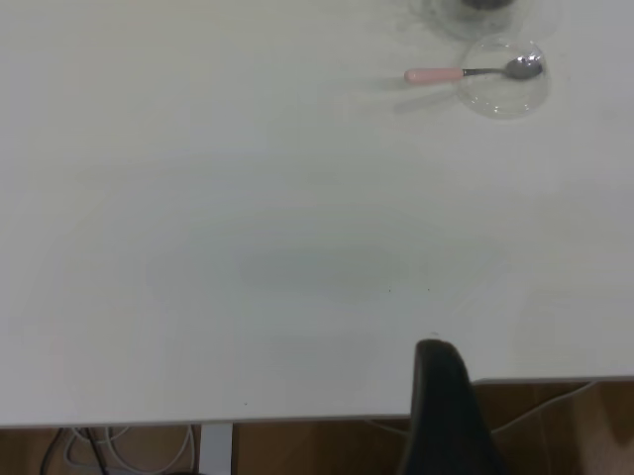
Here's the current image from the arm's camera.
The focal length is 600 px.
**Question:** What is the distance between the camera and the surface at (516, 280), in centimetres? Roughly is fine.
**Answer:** 49 cm, roughly.

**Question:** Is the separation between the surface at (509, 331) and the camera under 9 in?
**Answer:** no

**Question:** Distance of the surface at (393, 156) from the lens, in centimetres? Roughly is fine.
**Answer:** About 54 cm.

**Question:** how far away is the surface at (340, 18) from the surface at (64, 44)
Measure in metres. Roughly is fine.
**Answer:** approx 0.27 m

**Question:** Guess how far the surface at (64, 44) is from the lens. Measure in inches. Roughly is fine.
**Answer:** It's about 23 in away.

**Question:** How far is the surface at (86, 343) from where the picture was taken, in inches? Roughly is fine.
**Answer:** It's roughly 19 in from the lens.

